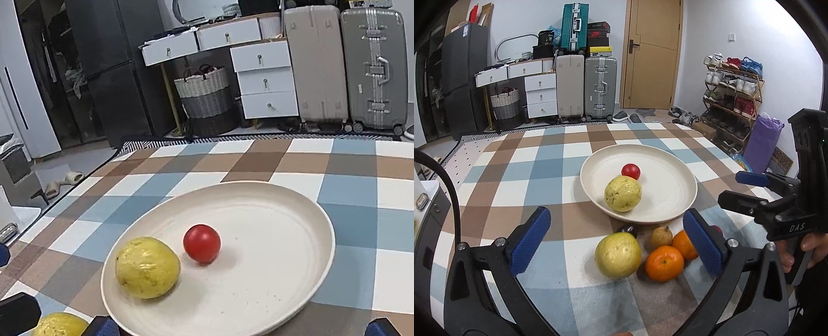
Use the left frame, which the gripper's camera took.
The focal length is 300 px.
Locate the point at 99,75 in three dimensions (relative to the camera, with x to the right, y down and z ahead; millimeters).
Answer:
(-1094, -987, 2803)

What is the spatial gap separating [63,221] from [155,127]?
8.105 ft

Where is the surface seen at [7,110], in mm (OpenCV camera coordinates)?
(-2619, -922, 3266)

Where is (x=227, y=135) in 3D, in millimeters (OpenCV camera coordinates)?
(159, -264, 2415)

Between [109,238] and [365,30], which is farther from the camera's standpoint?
[365,30]

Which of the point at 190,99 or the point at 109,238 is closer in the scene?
the point at 109,238

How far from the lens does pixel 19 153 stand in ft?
5.817

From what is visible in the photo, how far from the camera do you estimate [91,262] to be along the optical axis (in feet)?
0.997

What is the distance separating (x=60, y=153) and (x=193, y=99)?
95.33 inches

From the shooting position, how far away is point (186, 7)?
8.773ft

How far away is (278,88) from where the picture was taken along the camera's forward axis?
208.8cm

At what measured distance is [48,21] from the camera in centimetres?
298.5

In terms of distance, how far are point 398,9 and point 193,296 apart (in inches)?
112.71

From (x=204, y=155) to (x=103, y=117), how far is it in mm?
2843

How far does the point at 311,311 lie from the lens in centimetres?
17.6

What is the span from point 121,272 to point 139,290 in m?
0.018

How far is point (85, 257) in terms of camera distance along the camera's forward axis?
0.316 meters

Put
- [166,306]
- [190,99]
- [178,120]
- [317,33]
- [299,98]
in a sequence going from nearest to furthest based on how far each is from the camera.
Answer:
[166,306] → [317,33] → [299,98] → [190,99] → [178,120]

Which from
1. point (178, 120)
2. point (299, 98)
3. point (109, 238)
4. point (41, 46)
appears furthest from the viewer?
point (41, 46)

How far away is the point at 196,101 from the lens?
2.378 meters

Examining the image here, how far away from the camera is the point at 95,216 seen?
0.409 meters

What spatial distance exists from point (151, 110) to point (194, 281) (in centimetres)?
268.9

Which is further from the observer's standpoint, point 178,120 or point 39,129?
point 39,129
